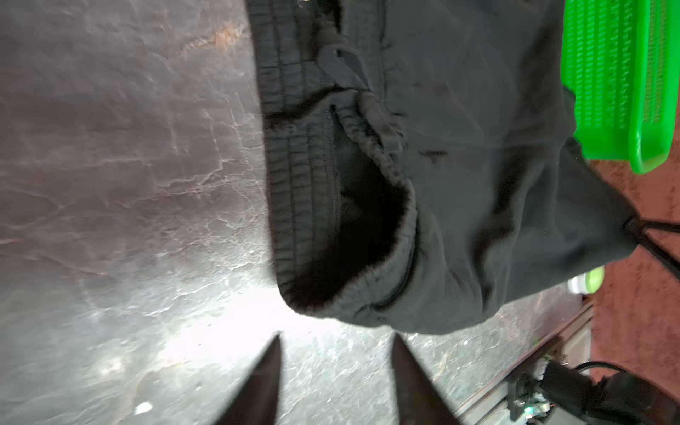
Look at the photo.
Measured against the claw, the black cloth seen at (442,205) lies right.
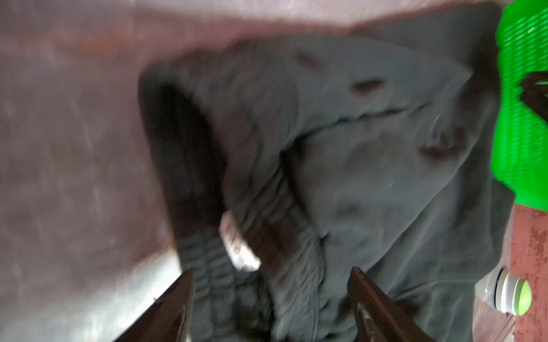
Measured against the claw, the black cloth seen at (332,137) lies right.
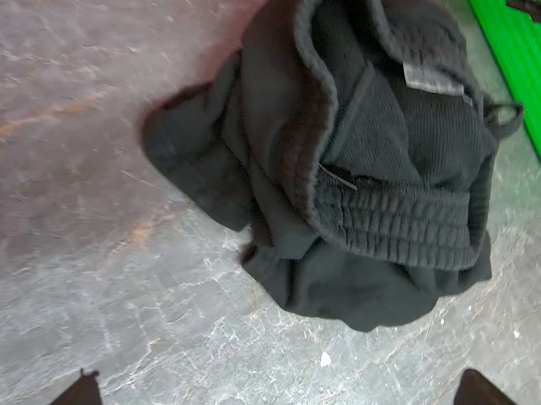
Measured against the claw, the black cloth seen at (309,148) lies right.
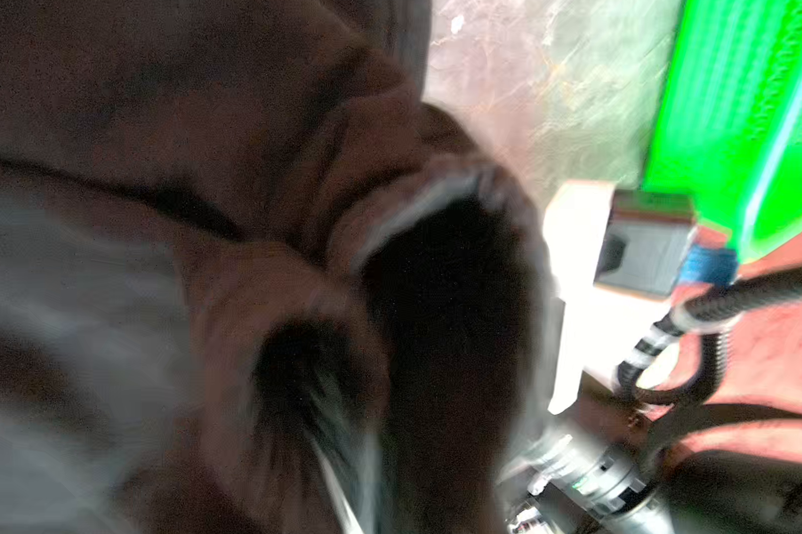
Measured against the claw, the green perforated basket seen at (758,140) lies right.
